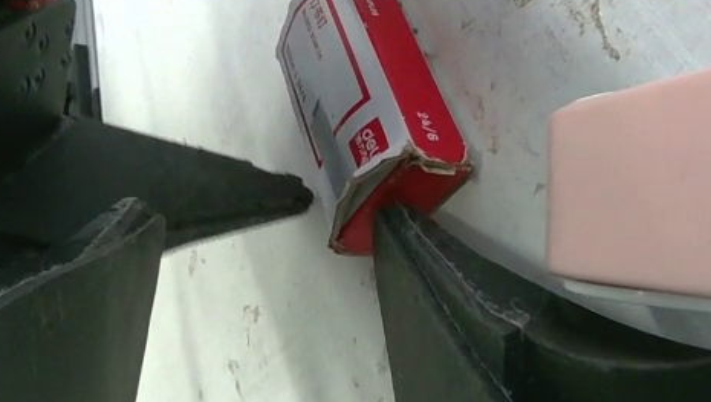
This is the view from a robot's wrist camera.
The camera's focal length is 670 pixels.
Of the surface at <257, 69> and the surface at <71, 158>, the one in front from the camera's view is the surface at <71, 158>.
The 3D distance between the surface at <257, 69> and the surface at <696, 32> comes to 15.9 centimeters.
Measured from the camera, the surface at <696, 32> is 10.8 centimeters away.
